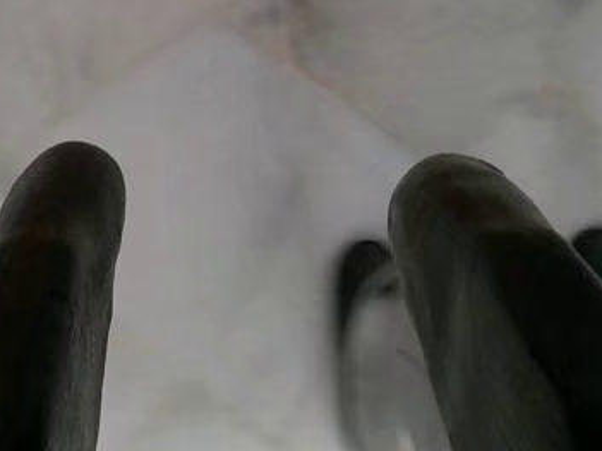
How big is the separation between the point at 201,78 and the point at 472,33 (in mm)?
251

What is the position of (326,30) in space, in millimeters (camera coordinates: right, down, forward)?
(24, -181, 641)

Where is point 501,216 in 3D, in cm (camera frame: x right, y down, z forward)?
(2.3, -0.1, 8.6)

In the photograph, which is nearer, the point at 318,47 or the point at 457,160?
the point at 457,160

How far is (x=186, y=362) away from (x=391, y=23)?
0.367 metres

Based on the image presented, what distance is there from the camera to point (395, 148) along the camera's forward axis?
0.654 metres

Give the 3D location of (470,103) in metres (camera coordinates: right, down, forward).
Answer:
(0.154, -0.113, 0.656)

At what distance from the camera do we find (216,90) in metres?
0.638

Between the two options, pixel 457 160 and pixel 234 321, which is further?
pixel 234 321

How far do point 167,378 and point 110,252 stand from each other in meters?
0.589

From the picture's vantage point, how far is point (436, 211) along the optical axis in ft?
0.304

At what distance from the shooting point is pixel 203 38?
63.3 centimetres

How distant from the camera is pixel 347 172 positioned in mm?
652

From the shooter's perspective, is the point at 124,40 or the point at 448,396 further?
the point at 124,40

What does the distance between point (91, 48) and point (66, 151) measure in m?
0.574

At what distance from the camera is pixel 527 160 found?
2.180 ft

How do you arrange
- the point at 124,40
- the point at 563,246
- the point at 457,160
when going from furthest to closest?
1. the point at 124,40
2. the point at 457,160
3. the point at 563,246

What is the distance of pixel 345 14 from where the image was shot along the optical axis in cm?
64.1

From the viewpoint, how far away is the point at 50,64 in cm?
62.7

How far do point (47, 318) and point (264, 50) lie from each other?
59.9 centimetres

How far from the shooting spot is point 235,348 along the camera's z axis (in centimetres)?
65.8

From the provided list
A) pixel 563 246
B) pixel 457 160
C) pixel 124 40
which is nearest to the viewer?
pixel 563 246

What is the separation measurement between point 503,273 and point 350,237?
1.905ft
